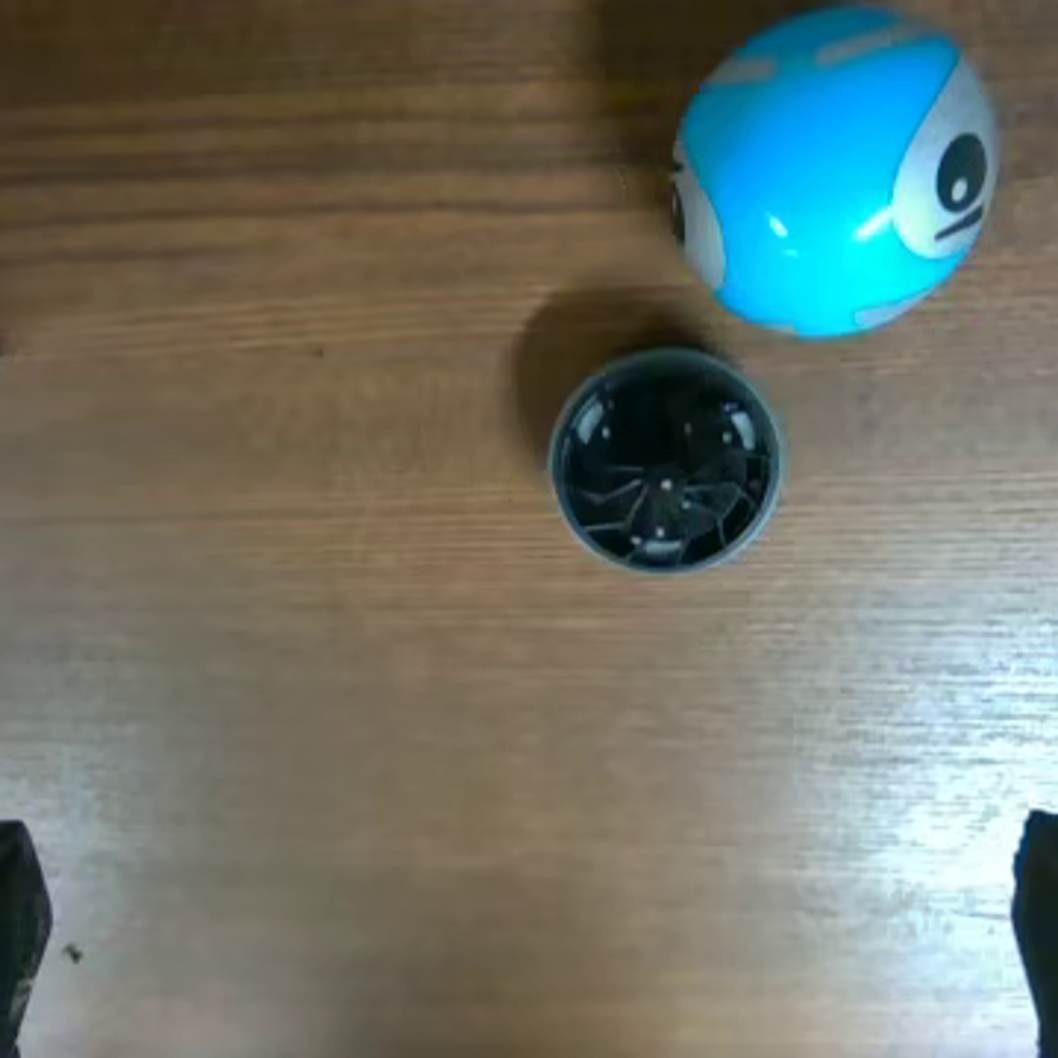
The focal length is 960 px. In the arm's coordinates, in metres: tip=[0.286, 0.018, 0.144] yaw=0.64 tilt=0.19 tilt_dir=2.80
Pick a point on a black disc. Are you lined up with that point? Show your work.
Black disc: at (665, 445)
Going straight down, the gripper lands at: (566, 525)
Gap right in the image ≈ 0.021 m
Gap up in the image ≈ 0.020 m
Image right, in the arm's axes = (cos(yaw), sin(yaw)) = (cos(0.64), sin(0.64)) = (0.802, 0.597)
Image up, in the arm's axes = (-sin(yaw), cos(yaw)) = (-0.597, 0.802)
Move = gap right * image right + gap up * image up = 0.021 * (0.802, 0.597) + 0.020 * (-0.597, 0.802) = (0.005, 0.029) m
Goal = tip + move = (0.286, 0.018) + (0.005, 0.029) = (0.291, 0.047) m
Distance to move = sqrt(0.005^2 + 0.029^2) = 0.029 m
Lined up (within 0.02 m)? 0.029 >= 0.02, so no
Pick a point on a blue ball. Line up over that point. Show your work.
Blue ball: at (841, 136)
Going straight down, the gripper lands at: (566, 525)
Gap right in the image ≈ 0.046 m
Gap up in the image ≈ 0.080 m
Image right, in the arm's axes = (cos(yaw), sin(yaw)) = (cos(0.64), sin(0.64)) = (0.802, 0.597)
Image up, in the arm's axes = (-sin(yaw), cos(yaw)) = (-0.597, 0.802)
Move = gap right * image right + gap up * image up = 0.046 * (0.802, 0.597) + 0.080 * (-0.597, 0.802) = (-0.011, 0.092) m
Goal = tip + move = (0.286, 0.018) + (-0.011, 0.092) = (0.275, 0.110) m
Distance to move = sqrt((-0.011)^2 + 0.092^2) = 0.093 m
Already lined up (within 0.02 m)? 0.093 >= 0.02, so no
